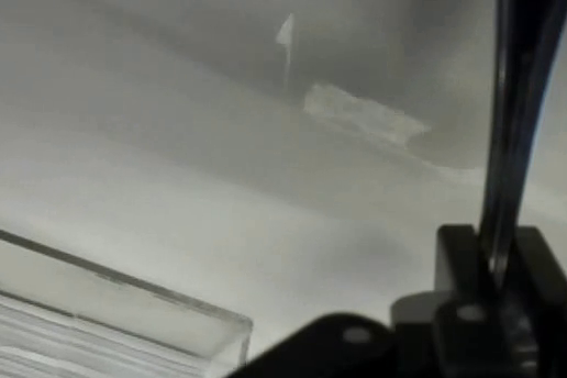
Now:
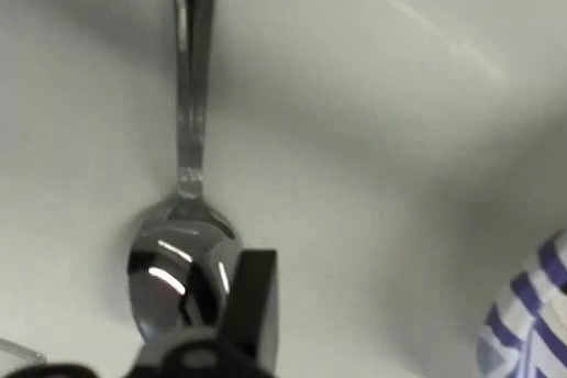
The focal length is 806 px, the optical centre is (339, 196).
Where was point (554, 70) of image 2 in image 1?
out of view
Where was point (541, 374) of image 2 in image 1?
out of view
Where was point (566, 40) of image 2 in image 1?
out of view
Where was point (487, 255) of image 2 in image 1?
out of view
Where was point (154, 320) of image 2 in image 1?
hidden
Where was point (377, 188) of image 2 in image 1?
out of view
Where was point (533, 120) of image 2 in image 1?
out of view
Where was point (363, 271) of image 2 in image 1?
out of view
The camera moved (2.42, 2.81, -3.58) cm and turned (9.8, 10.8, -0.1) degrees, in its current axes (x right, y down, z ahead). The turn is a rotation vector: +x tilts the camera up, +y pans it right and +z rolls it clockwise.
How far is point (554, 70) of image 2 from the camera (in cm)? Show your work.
In image 1: out of view, so can't triangulate
Depth ≈ 19.9 cm
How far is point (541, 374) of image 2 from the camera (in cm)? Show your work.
In image 1: out of view, so can't triangulate
Depth ≈ 25.5 cm
